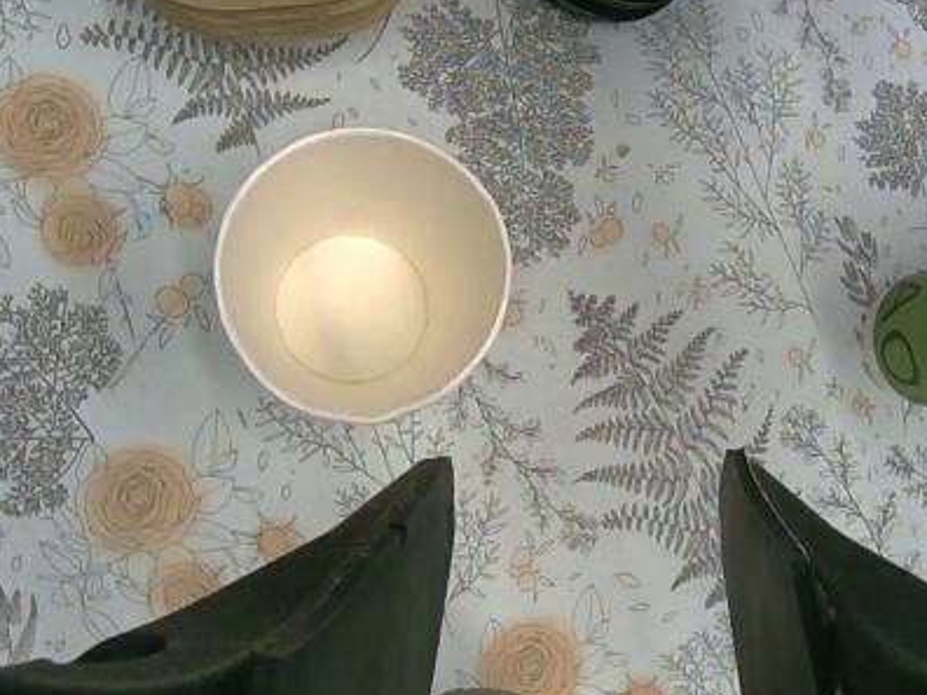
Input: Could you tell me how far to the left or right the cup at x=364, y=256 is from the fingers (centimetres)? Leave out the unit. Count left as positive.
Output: +9.5
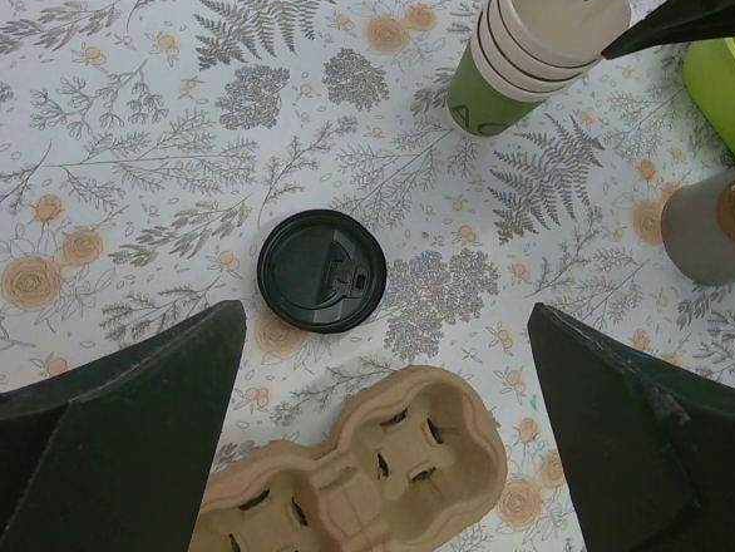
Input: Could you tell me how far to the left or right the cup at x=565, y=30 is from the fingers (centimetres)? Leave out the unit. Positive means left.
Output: -12.1
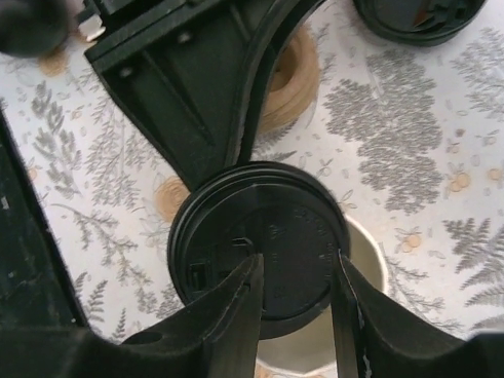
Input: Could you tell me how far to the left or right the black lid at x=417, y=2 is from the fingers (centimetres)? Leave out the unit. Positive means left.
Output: -8.9
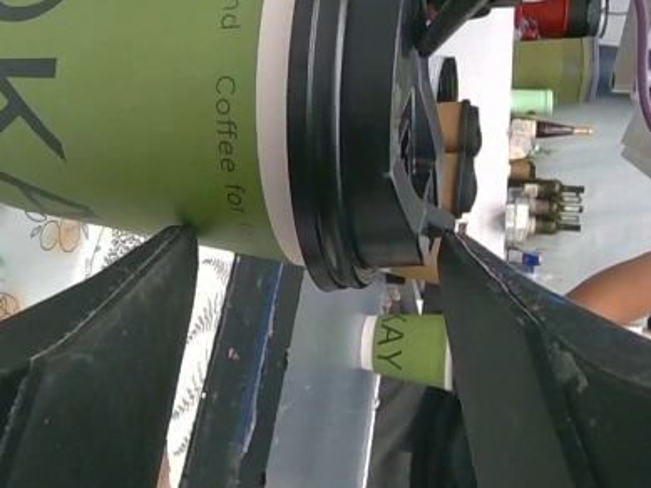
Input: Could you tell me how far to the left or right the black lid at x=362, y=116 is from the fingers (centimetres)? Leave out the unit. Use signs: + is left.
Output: -0.9
